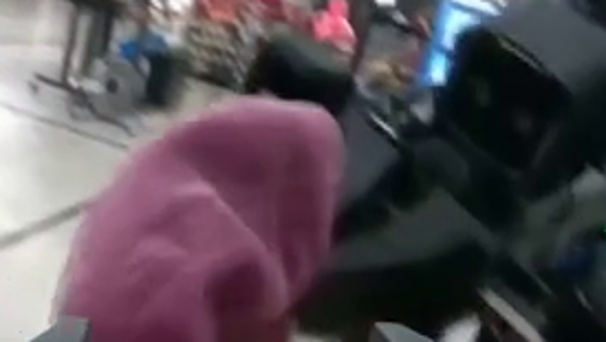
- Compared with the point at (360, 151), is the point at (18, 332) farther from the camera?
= yes
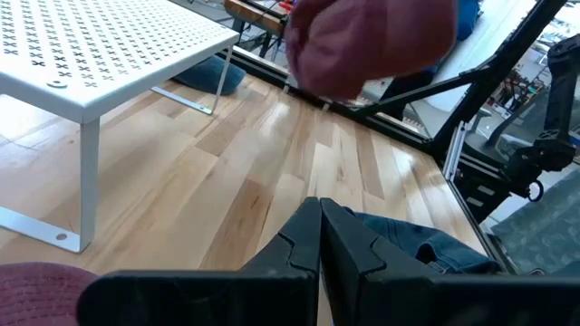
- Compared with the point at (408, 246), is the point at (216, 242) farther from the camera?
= no
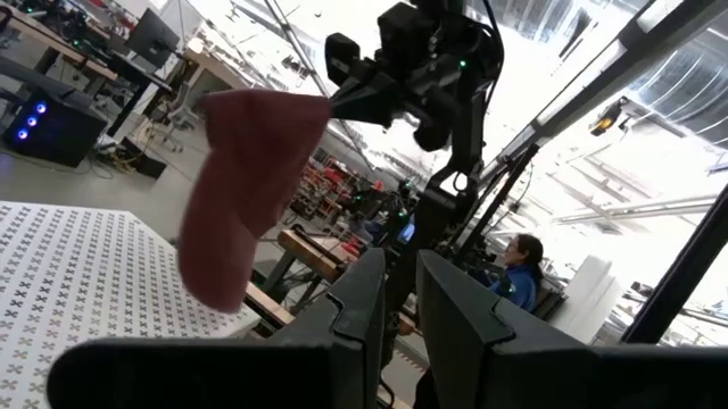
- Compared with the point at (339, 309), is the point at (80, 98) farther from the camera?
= yes
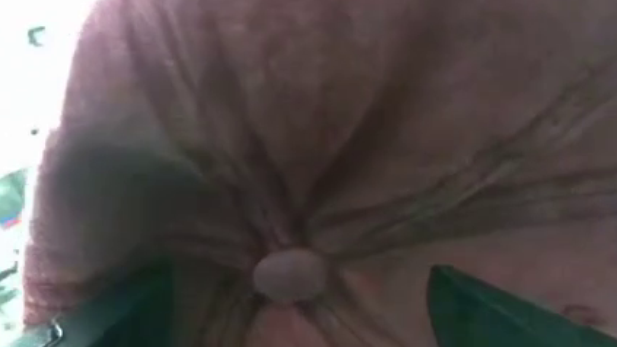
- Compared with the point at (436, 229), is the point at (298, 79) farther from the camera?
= no
